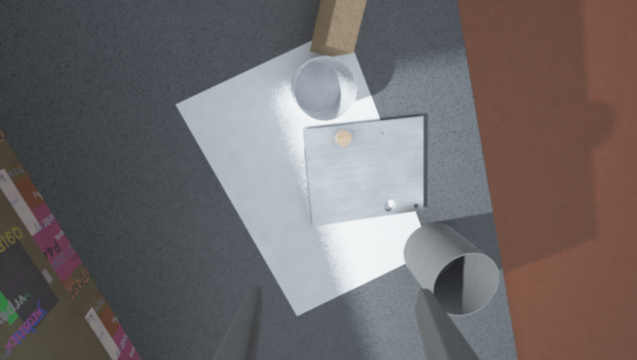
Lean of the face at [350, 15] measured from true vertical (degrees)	90 deg
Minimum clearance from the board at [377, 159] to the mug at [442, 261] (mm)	29 mm
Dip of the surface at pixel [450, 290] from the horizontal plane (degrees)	90 deg
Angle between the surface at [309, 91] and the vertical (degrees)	90 deg
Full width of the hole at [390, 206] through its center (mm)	18 mm
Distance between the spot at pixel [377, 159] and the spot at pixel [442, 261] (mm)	158 mm
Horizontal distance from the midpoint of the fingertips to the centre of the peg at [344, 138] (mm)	89 mm
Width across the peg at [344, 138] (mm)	20 mm
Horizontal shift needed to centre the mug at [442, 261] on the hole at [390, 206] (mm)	112 mm
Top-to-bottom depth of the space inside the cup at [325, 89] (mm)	70 mm
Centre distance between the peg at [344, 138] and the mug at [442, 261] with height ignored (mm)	236 mm
